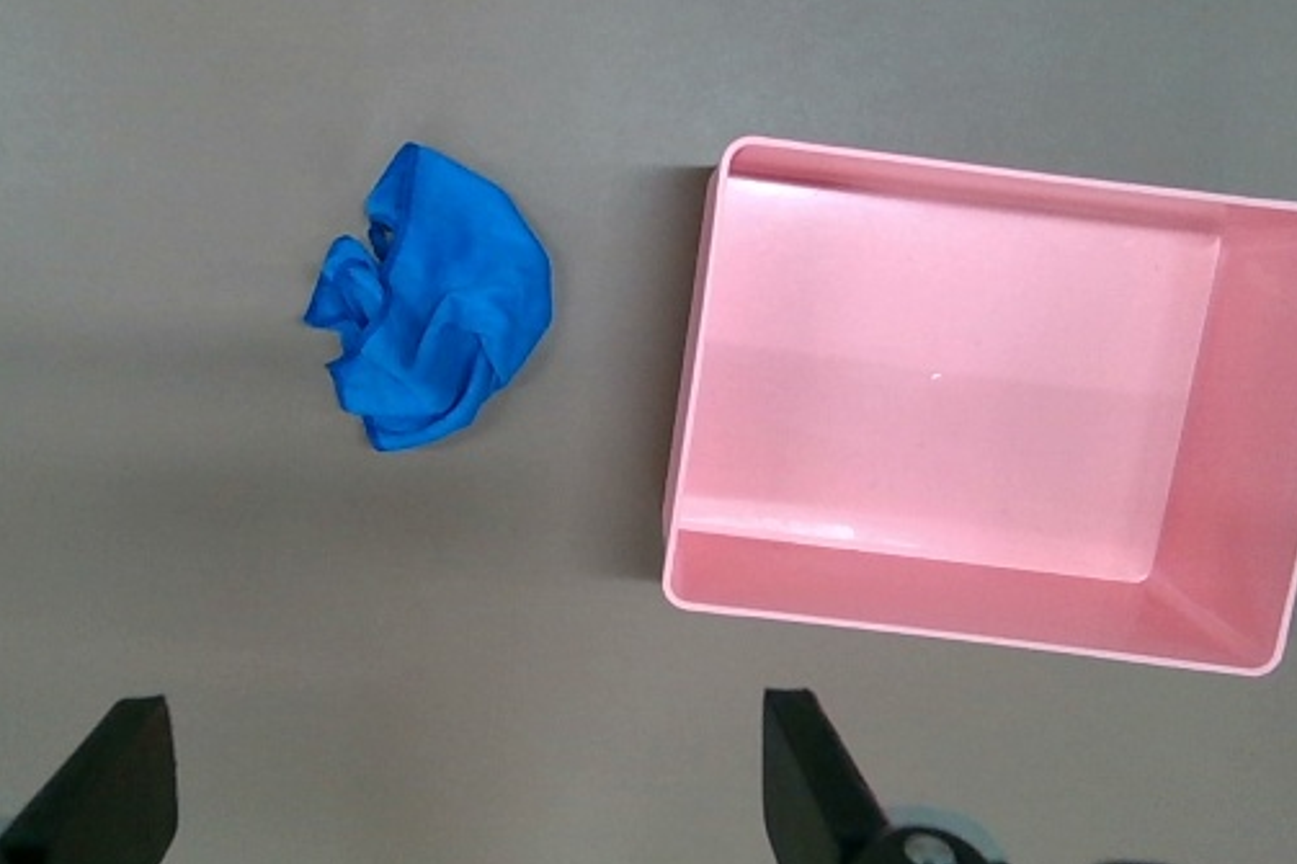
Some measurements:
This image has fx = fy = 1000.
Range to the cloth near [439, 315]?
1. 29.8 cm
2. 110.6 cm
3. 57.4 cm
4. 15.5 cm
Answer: 3
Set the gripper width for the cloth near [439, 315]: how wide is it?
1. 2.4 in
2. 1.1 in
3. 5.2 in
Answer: 3
